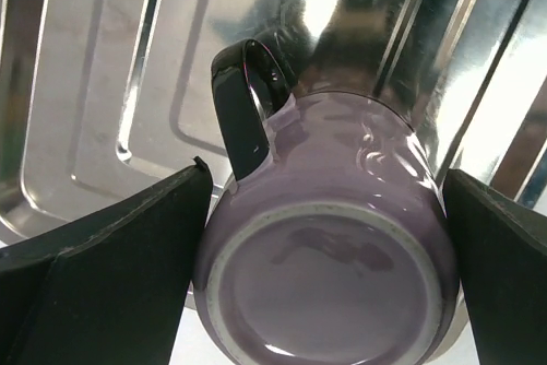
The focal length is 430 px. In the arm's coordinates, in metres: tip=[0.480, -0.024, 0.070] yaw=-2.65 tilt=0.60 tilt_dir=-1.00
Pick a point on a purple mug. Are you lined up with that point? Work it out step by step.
Purple mug: at (325, 279)
Where the gripper would land if lowered vertically: (325, 177)
Offset right in the image ≈ 0.005 m
Offset up in the image ≈ -0.012 m
Image right, in the arm's axes = (cos(yaw), sin(yaw)) = (cos(-2.65), sin(-2.65)) = (-0.882, -0.472)
Image up, in the arm's axes = (-sin(yaw), cos(yaw)) = (0.472, -0.882)
Move = offset right × image right + offset up × image up = 0.005 × (-0.882, -0.472) + (-0.012) × (0.472, -0.882) = (-0.010, 0.008) m
Goal = tip + move = (0.480, -0.024) + (-0.010, 0.008) = (0.470, -0.016) m
Length of the move = √((-0.010)² + 0.008²) = 0.013 m
Lined up (within 0.02 m)? 0.013 < 0.02, so yes
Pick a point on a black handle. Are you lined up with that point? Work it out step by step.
Black handle: at (244, 68)
Where the gripper would land if lowered vertically: (325, 177)
Offset right in the image ≈ -0.023 m
Offset up in the image ≈ 0.040 m
Image right, in the arm's axes = (cos(yaw), sin(yaw)) = (cos(-2.65), sin(-2.65)) = (-0.882, -0.472)
Image up, in the arm's axes = (-sin(yaw), cos(yaw)) = (0.472, -0.882)
Move = offset right × image right + offset up × image up = -0.023 × (-0.882, -0.472) + 0.040 × (0.472, -0.882) = (0.039, -0.024) m
Goal = tip + move = (0.480, -0.024) + (0.039, -0.024) = (0.519, -0.048) m
Length of the move = √(0.039² + (-0.024)²) = 0.046 m
Lined up (within 0.02 m)? 0.046 ≥ 0.02, so no
